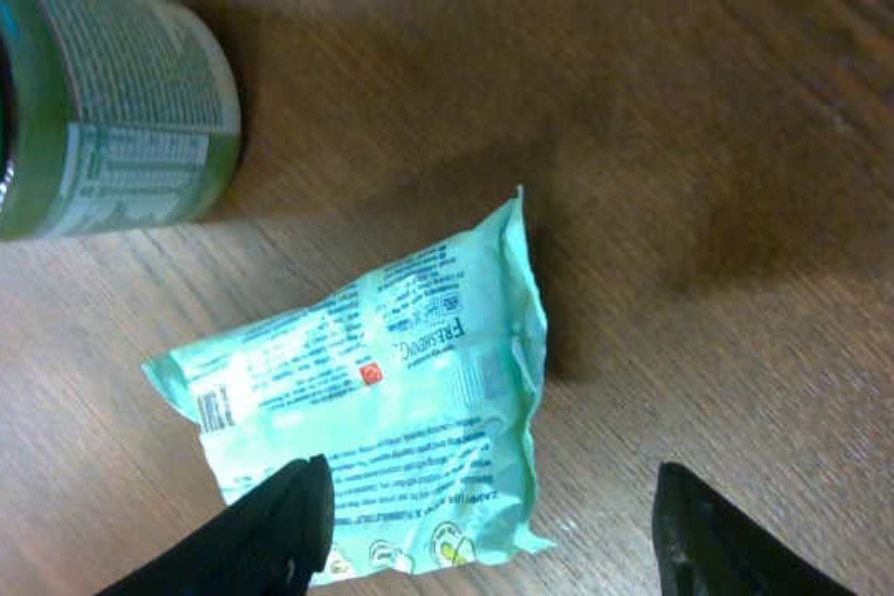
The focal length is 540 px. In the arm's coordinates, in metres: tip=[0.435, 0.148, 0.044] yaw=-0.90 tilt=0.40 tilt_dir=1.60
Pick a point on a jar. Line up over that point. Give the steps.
Jar: pixel (98, 108)
Where the gripper would land: (503, 451)
Offset right in the picture ≈ -0.088 m
Offset up in the picture ≈ 0.070 m
Picture right, in the arm's axes = (cos(yaw), sin(yaw)) = (cos(-0.90), sin(-0.90)) = (0.622, -0.783)
Picture up, in the arm's axes = (-sin(yaw), cos(yaw)) = (0.783, 0.622)
Move = offset right × picture right + offset up × picture up = -0.088 × (0.622, -0.783) + 0.070 × (0.783, 0.622) = (0.000, 0.112) m
New position = tip + move = (0.435, 0.148) + (0.000, 0.112) = (0.435, 0.260) m
Distance to move = √(0.000² + 0.112²) = 0.112 m
Already lined up (within 0.02 m)? 0.112 ≥ 0.02, so no
